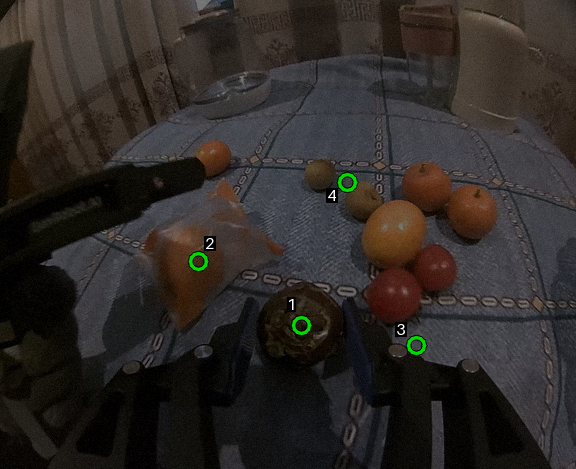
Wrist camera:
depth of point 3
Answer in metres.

0.112

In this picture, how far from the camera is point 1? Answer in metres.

0.100

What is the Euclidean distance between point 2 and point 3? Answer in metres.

0.130

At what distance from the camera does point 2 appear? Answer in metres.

0.134

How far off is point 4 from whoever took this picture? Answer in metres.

0.208

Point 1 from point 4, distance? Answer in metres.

0.144

